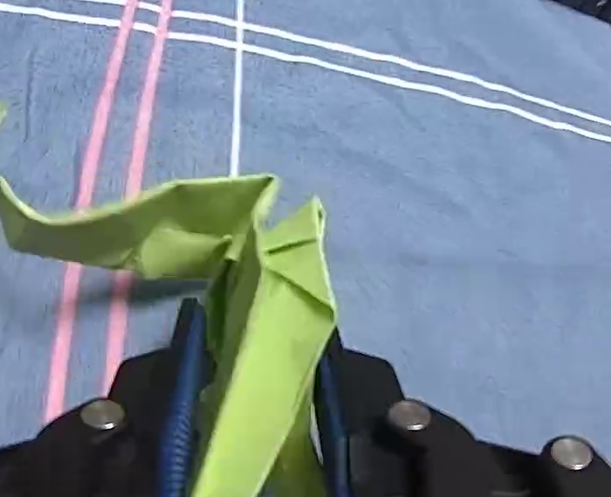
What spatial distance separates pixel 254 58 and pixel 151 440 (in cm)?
15.5

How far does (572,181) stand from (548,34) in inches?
4.52

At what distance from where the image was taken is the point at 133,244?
129 mm

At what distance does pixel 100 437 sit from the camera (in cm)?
7.5

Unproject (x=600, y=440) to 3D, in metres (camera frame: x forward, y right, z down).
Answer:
(0.170, 0.111, 0.075)

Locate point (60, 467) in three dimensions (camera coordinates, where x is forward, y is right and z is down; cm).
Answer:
(6.7, -3.4, 3.3)

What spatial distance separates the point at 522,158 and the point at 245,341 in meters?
0.169

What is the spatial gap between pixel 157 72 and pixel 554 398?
183 millimetres

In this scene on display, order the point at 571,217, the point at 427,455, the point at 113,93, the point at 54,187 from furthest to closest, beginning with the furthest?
the point at 571,217 → the point at 113,93 → the point at 54,187 → the point at 427,455

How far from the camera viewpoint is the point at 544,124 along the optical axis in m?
0.237

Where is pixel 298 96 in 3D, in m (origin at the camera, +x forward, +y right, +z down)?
(0.193, -0.002, -0.056)

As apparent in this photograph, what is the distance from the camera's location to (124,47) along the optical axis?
0.176 meters

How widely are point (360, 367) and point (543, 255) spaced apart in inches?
5.14

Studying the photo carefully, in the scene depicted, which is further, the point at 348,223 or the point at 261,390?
the point at 348,223

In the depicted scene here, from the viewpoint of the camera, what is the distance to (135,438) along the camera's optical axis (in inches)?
3.11

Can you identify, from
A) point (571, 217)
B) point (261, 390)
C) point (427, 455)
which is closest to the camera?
point (427, 455)

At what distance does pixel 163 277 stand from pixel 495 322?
4.40 inches

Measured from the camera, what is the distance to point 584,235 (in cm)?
21.3

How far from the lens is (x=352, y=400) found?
91 millimetres

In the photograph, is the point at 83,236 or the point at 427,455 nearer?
the point at 427,455

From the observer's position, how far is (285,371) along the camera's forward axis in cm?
10.0

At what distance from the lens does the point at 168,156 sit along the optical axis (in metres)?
0.163

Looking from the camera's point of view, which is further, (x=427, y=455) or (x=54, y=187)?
(x=54, y=187)
